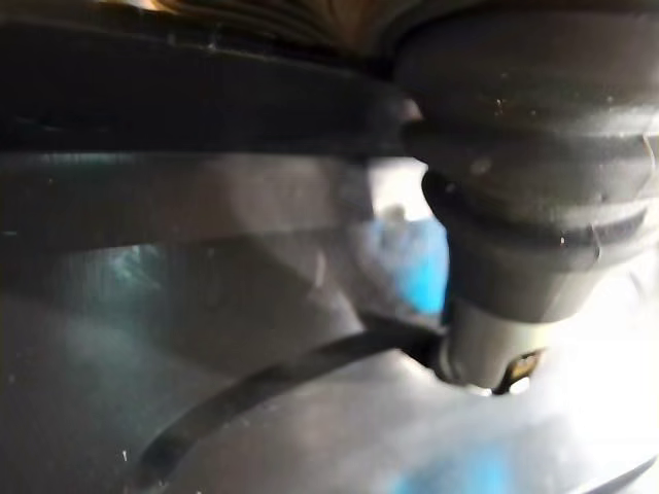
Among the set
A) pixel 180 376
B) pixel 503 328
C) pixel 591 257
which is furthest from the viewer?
pixel 180 376

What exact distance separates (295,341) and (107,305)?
0.065 m

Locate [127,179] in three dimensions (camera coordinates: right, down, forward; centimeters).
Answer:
(-6.8, -2.5, 10.0)

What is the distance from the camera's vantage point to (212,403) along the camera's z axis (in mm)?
118

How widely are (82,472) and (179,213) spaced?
94 mm

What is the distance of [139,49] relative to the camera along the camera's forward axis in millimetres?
68

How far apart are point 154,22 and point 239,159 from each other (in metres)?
0.045

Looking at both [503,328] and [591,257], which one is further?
[503,328]

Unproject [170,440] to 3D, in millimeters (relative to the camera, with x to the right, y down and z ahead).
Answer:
(-61, 67, 114)

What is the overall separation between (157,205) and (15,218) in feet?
0.123

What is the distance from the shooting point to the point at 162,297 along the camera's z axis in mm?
107

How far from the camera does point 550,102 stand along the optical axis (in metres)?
0.049

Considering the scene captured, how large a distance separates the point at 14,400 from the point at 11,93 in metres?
0.090

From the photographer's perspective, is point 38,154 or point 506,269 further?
point 38,154

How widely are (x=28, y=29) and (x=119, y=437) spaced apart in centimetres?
11.9

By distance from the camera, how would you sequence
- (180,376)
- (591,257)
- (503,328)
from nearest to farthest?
(591,257)
(503,328)
(180,376)

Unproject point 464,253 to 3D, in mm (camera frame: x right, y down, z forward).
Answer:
(31, -1, 75)

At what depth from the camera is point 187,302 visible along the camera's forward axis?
4.34 inches

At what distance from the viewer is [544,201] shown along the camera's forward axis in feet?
0.189

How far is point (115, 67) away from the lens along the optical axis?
7.2 centimetres

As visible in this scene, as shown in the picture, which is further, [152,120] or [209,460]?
[209,460]

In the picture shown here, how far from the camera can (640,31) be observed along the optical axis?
2.51 inches

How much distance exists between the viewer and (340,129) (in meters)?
0.104
